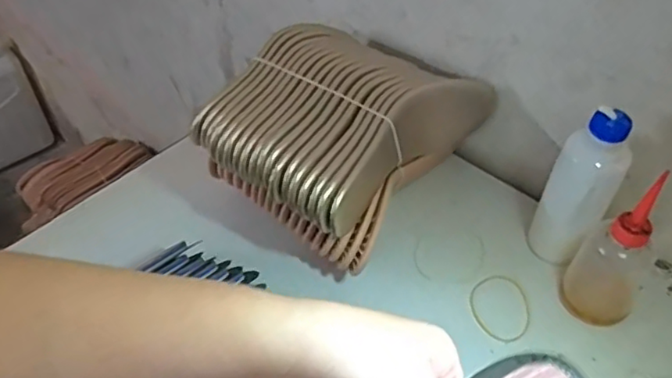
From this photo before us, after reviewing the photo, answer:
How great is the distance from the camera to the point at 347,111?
1.897ft

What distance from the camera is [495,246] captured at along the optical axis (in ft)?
2.079

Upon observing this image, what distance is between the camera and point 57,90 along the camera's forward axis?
1.617m

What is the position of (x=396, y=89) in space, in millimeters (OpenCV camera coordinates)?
(59, -96, 593)

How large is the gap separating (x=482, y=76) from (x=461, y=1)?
0.081 metres

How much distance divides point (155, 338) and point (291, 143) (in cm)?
30.1

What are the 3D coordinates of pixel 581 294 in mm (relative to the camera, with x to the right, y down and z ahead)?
(227, 98, 566)

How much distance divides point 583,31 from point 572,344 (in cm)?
28.1

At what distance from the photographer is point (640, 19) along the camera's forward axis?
0.501 m

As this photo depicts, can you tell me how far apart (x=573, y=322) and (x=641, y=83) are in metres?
0.224

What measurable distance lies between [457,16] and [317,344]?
0.442 meters

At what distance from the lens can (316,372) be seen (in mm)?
274

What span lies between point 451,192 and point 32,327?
1.589 feet

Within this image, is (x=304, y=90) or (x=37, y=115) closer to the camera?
(x=304, y=90)

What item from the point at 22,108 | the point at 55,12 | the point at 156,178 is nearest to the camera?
the point at 156,178

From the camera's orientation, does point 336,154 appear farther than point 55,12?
No

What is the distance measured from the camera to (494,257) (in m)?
0.626

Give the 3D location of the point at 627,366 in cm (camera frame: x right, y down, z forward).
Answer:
(25.7, 15.7, 54.0)

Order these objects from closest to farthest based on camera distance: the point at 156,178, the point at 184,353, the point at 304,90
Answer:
the point at 184,353 < the point at 304,90 < the point at 156,178

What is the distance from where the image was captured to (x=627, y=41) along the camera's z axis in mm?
518

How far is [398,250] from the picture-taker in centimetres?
62.4

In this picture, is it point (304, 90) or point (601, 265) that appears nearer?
point (601, 265)

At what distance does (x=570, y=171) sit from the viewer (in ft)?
1.777
